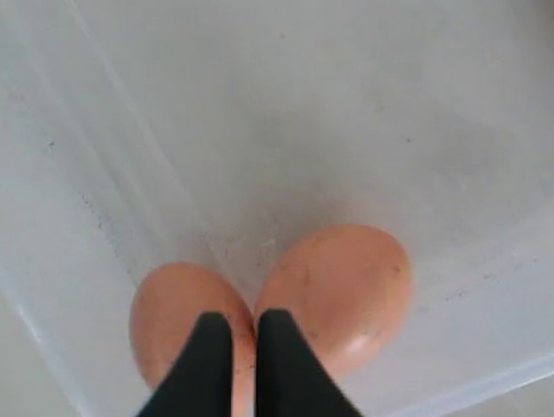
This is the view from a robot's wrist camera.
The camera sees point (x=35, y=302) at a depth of 271 millimetres.
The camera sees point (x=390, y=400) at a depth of 251 millimetres.
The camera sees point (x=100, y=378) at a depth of 274 millimetres.
